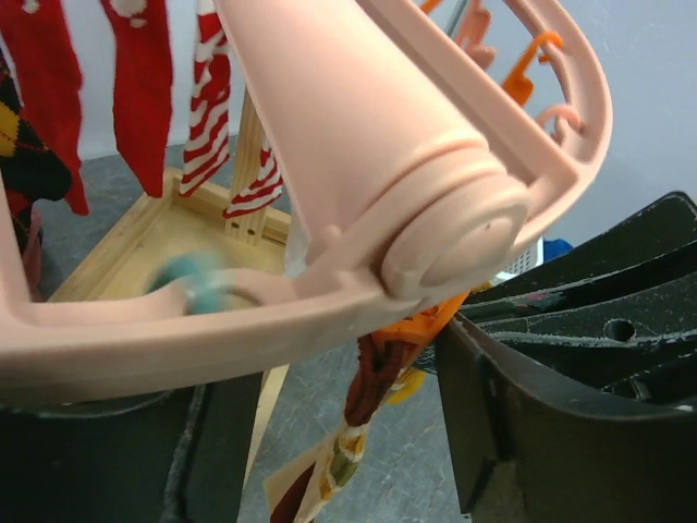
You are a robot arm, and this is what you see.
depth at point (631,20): 63 cm
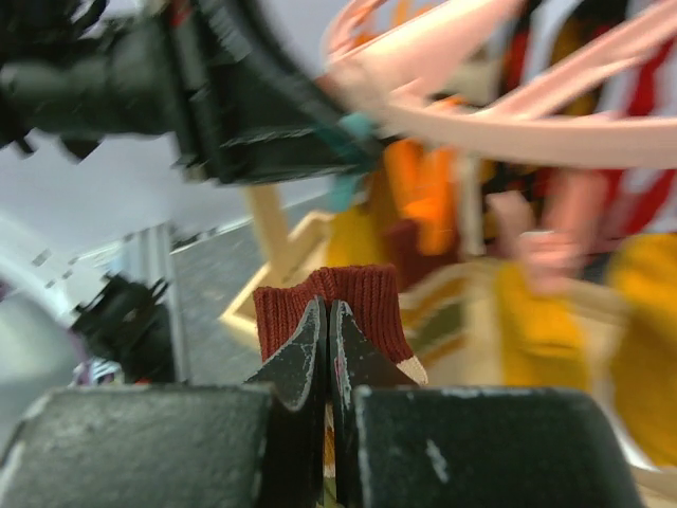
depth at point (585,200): 15 cm
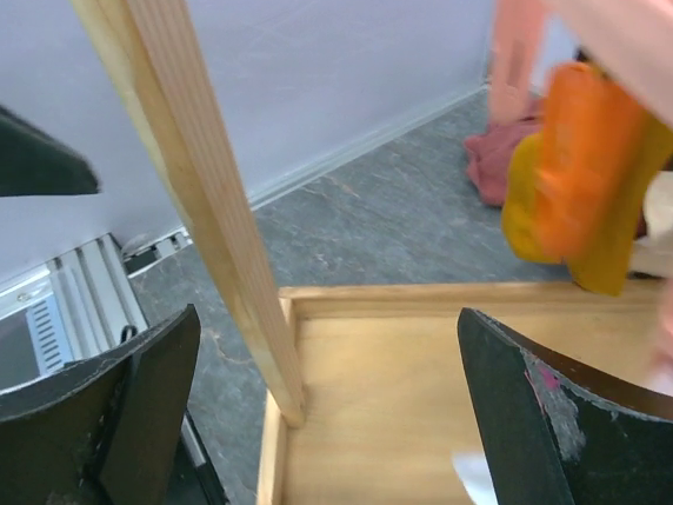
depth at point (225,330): 55 cm
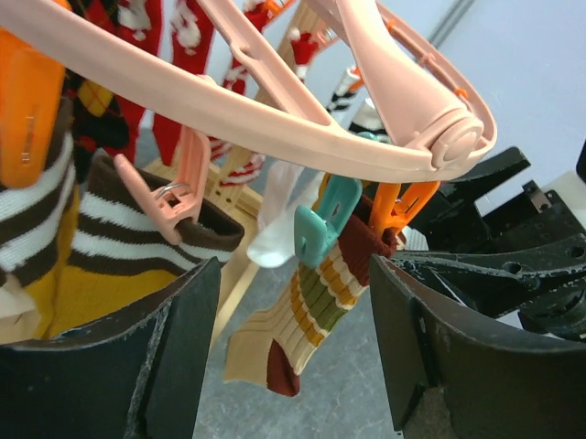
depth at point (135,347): 7 cm
